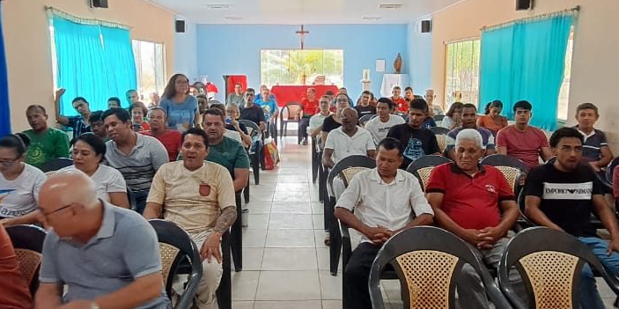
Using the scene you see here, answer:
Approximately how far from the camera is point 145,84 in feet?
31.1

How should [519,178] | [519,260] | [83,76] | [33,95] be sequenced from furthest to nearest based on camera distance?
[83,76]
[33,95]
[519,178]
[519,260]

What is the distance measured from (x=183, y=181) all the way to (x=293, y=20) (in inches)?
418

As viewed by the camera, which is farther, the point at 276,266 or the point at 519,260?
the point at 276,266

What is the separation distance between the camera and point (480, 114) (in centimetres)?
789

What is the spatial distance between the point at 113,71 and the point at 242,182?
14.7 ft

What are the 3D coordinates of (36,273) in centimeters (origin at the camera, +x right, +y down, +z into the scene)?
(-125, 54, 226)

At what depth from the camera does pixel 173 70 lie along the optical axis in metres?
11.0

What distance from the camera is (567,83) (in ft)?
17.9

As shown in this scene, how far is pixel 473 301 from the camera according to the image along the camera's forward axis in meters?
2.44

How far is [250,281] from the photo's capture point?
3.58m

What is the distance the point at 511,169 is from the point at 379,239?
5.38ft

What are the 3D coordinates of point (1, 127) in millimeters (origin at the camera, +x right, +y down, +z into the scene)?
(-2894, -268, 4537)

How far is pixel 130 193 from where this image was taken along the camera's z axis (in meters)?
3.72

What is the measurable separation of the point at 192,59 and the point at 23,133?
9.52 m

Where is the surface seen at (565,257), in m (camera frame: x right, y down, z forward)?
(1.20, 0.48, 2.24)

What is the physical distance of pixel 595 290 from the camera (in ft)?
8.42

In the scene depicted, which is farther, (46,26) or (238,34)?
(238,34)

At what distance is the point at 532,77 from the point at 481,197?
3.68 m

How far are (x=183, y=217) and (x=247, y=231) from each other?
155 cm

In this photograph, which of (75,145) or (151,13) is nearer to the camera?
(75,145)

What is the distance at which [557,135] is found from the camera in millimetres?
3046

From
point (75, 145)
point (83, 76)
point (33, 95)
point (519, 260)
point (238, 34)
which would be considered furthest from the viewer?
point (238, 34)
